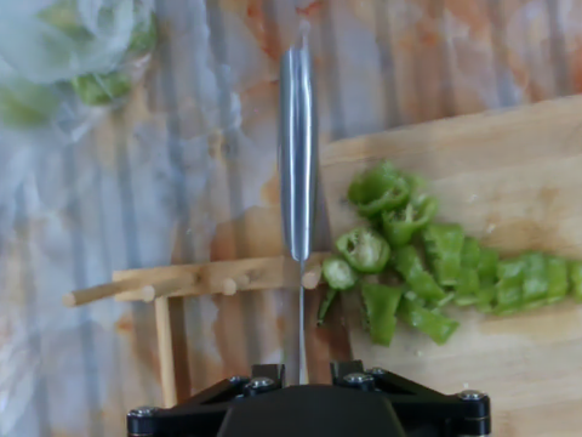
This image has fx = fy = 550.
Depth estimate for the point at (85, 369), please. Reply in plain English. Measured from the camera, the point at (85, 369) is 41.2 cm away.
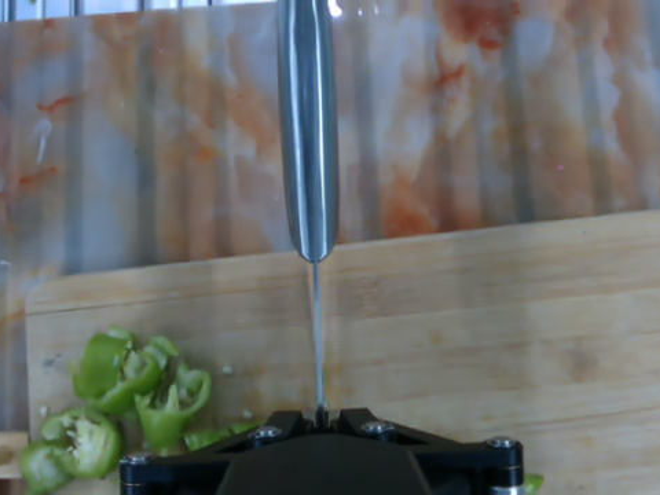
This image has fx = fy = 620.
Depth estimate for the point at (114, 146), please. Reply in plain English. Measured from the camera, the point at (114, 146) is 34.4 cm away.
